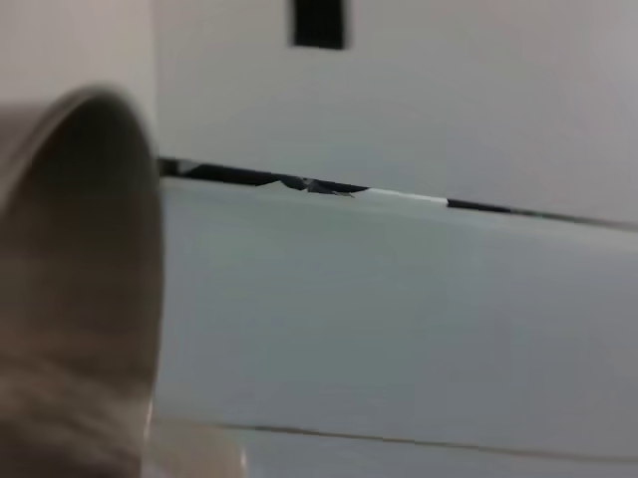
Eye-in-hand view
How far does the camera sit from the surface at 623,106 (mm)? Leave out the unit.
810
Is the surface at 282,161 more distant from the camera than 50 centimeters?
Yes.
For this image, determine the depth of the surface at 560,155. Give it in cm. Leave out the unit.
86.0
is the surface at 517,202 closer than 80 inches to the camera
Yes.
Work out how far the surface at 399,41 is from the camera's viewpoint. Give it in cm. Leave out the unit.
75.1
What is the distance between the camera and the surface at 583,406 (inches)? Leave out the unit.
24.7
